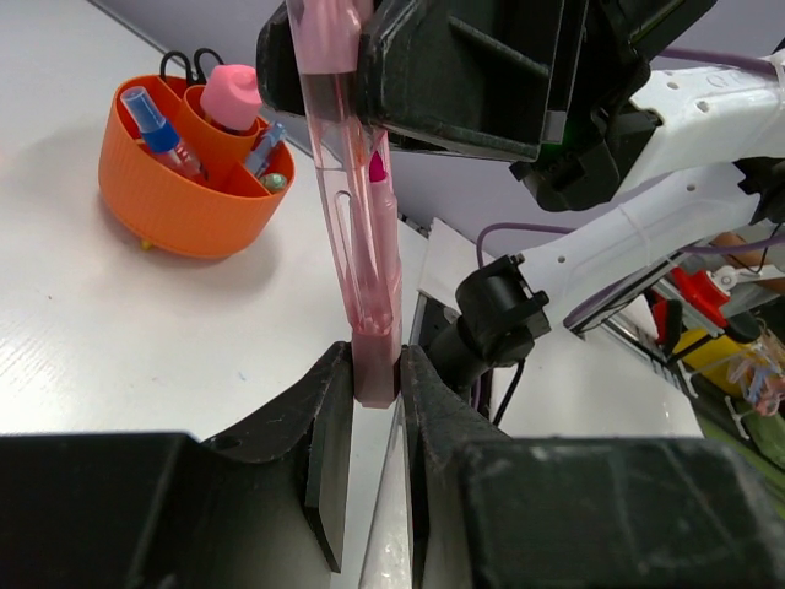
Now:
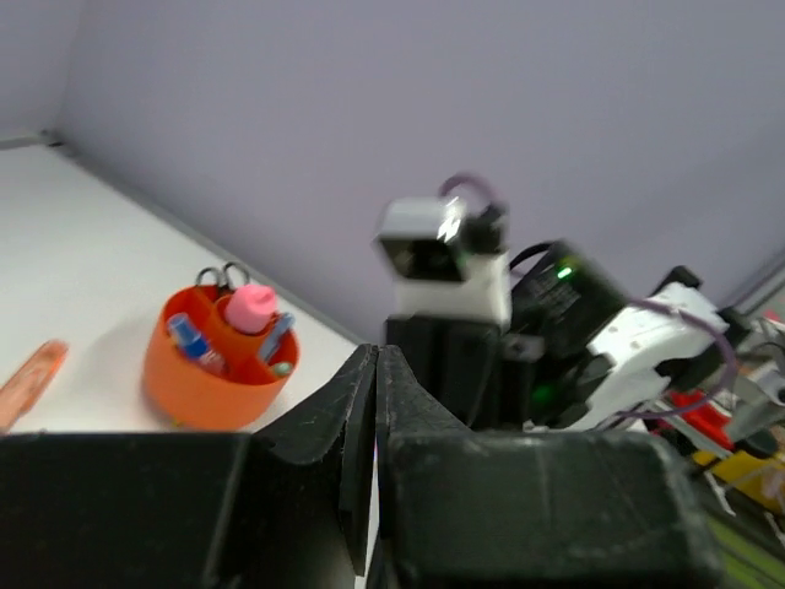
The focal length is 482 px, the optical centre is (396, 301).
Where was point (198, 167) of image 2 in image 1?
out of view
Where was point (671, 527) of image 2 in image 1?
on the gripper
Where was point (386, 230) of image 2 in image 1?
moved
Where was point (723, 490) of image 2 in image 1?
[690, 375]
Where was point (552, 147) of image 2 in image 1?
out of view
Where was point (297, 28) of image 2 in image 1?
out of view
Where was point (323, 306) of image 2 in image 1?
hidden
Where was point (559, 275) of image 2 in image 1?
moved
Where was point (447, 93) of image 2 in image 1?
out of view
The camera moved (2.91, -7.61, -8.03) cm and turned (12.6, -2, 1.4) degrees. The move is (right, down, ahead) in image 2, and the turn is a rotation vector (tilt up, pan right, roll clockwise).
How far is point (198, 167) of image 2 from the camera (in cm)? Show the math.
Match in image 1: out of view, so can't triangulate
Depth by eye ≈ 76.2 cm
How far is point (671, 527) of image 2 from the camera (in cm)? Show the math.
Match in image 1: it moves with the camera, so can't triangulate
Depth by eye ≈ 3.1 cm
